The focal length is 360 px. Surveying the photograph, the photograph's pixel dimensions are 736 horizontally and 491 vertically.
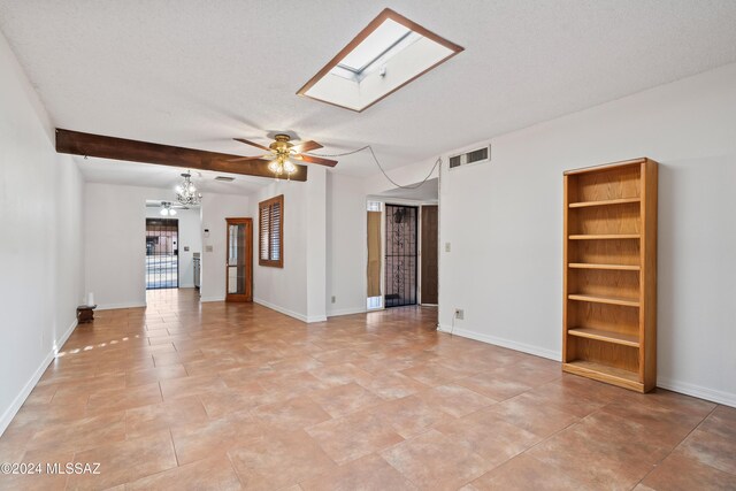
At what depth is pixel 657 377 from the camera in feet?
10.2

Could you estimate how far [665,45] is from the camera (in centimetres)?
248

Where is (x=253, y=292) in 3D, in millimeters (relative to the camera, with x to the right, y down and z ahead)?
(-2652, 1093, 8312)

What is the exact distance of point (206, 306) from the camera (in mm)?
7609

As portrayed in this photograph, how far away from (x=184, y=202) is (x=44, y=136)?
344 centimetres

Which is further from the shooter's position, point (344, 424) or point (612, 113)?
point (612, 113)

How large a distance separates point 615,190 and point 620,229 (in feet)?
1.22

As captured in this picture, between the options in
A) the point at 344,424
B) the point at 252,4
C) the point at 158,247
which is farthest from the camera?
the point at 158,247

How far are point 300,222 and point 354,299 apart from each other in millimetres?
1770

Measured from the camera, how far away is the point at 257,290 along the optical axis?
814cm

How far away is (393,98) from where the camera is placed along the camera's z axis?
10.8 feet

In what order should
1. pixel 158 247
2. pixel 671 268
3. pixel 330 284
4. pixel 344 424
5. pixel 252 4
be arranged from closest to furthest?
pixel 252 4 < pixel 344 424 < pixel 671 268 < pixel 330 284 < pixel 158 247

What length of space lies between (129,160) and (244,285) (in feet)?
14.1

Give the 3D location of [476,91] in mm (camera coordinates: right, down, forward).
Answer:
(959, -1360, 3166)

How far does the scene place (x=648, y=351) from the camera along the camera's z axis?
2979 millimetres

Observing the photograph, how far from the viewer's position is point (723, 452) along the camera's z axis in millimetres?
2139

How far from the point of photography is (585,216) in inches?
142

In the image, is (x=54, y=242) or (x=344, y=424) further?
(x=54, y=242)

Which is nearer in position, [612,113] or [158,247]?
[612,113]

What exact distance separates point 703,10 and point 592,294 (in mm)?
2375

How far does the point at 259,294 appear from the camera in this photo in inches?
316

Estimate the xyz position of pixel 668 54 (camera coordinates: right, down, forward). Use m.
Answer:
(2.18, -1.38, 2.60)

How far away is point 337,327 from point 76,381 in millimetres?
3135
